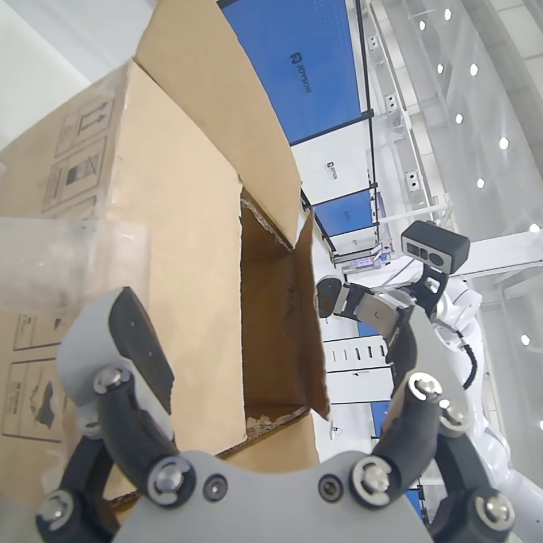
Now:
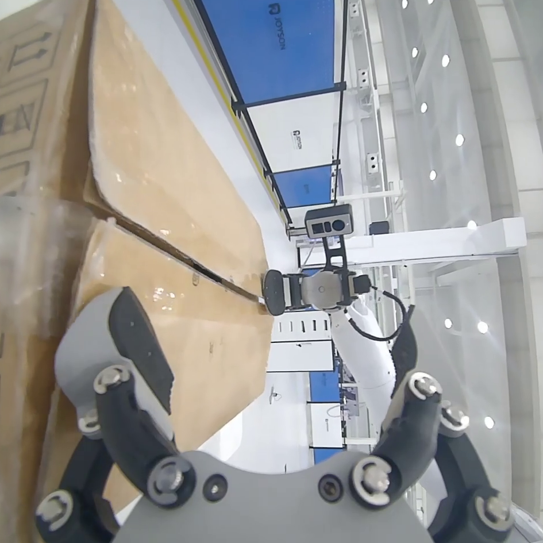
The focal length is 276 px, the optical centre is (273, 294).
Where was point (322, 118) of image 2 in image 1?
[353, 147]
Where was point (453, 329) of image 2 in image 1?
[532, 346]
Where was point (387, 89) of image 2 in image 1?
[417, 108]
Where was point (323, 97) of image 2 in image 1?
[352, 128]
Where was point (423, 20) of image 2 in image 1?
[443, 36]
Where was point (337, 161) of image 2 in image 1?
[374, 185]
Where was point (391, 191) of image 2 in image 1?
[436, 206]
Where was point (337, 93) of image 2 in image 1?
[365, 121]
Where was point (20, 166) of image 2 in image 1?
[89, 200]
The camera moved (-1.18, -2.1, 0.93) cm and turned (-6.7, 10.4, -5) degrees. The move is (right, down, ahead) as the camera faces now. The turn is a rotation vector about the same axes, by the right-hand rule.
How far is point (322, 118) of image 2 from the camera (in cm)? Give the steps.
Match in image 1: (353, 147)
Lens distortion: small
With the camera's turn undone = (353, 147) rotated by (6.7, -10.4, 5) degrees = (319, 116)
Parallax in x = 319 - 322 = -3 px, too small to triangulate
Depth by eye: about 278.4 cm
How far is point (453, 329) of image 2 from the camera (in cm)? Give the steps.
Match in image 1: (532, 346)
Lens distortion: too large to triangulate
Depth by eye: about 548.8 cm
